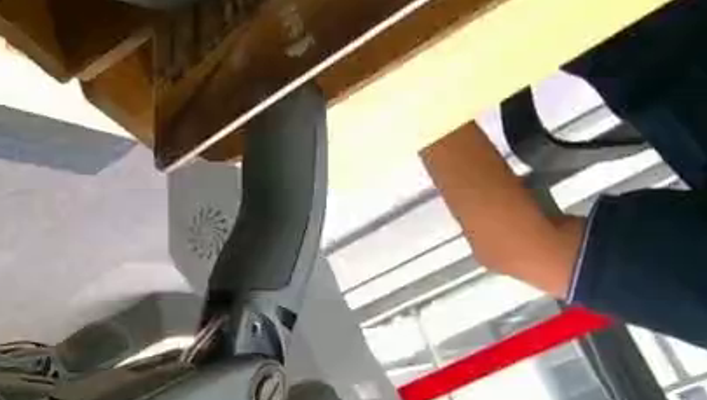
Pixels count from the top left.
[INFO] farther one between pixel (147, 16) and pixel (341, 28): pixel (147, 16)
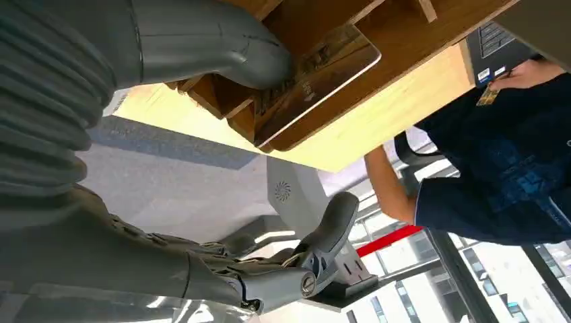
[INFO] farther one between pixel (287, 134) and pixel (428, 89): pixel (428, 89)
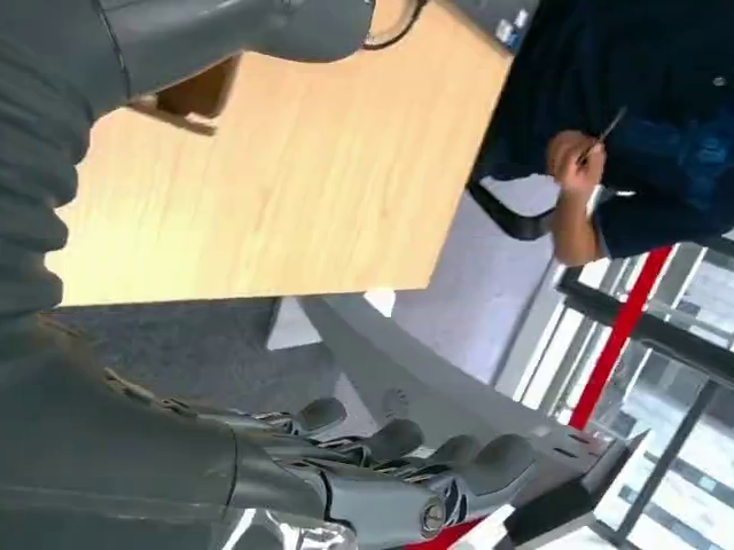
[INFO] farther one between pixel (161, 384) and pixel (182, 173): pixel (161, 384)
